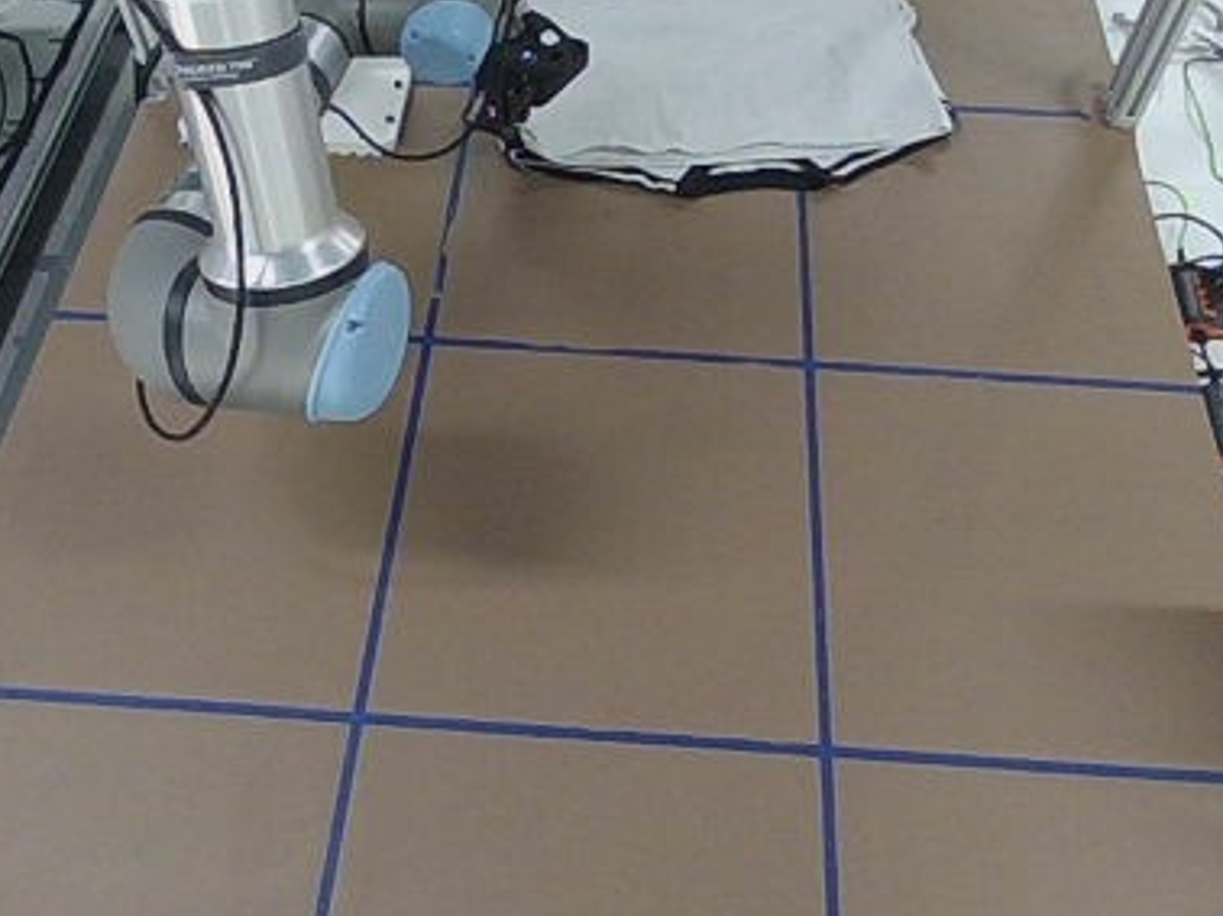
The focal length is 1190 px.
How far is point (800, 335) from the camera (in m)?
1.263
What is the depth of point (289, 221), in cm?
79.1
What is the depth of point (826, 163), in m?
1.398
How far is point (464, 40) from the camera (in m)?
1.069
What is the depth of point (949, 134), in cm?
142.0
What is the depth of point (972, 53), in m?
1.520
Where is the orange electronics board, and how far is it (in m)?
(1205, 302), 1.381 m
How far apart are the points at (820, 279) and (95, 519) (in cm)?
77.9
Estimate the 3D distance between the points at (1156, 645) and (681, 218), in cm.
65.0
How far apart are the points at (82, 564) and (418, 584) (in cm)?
31.3
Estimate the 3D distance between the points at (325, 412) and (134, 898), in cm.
42.8
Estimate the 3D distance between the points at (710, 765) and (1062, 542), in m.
0.401
